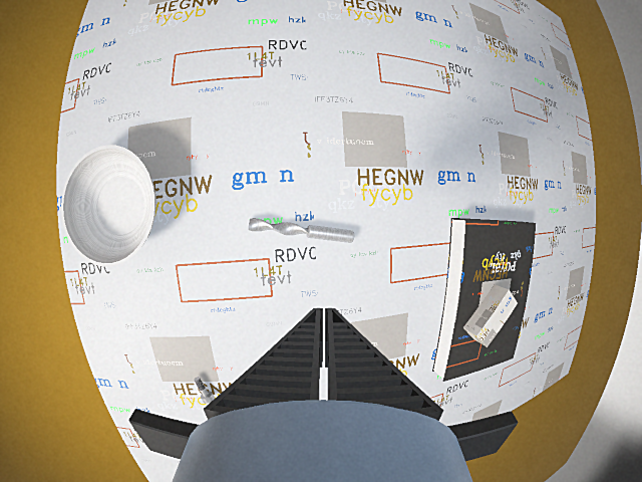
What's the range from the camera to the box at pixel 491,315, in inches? Approximately 11in
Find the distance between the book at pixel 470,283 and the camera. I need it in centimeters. Approximately 29cm
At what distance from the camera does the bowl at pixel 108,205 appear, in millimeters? Approximately 223mm
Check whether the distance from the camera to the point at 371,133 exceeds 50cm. No
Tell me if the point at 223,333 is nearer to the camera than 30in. Yes
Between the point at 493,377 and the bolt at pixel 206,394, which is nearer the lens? The bolt at pixel 206,394
